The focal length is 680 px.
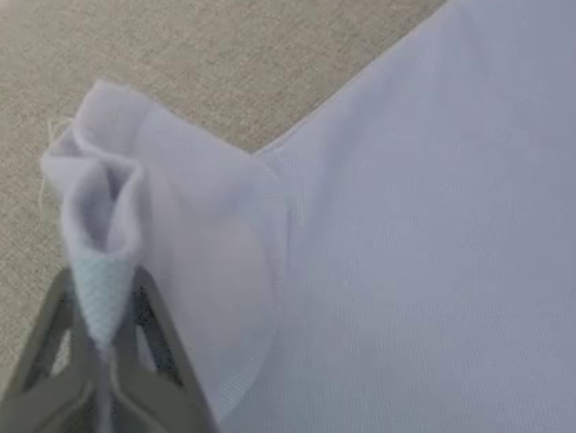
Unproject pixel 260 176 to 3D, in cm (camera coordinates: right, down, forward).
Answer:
(-1.0, -1.4, 24.5)

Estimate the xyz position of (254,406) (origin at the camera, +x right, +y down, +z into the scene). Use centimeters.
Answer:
(-1.1, 5.6, 20.9)

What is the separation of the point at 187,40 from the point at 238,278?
0.431ft

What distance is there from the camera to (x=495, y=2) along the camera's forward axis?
0.961 feet

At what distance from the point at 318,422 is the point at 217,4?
192mm

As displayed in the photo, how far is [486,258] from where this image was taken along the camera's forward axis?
0.23 meters

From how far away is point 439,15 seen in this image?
0.953 feet

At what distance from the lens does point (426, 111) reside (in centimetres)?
26.6

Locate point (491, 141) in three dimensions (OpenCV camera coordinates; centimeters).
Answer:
(6.8, -2.6, 25.8)

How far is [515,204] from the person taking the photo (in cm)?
24.5

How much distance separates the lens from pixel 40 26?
316mm

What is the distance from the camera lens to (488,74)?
27.4cm

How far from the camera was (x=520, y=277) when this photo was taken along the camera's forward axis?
23.2 cm

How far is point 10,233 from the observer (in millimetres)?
246

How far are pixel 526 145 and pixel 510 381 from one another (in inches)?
3.33

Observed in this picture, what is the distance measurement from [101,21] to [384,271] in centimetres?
18.0
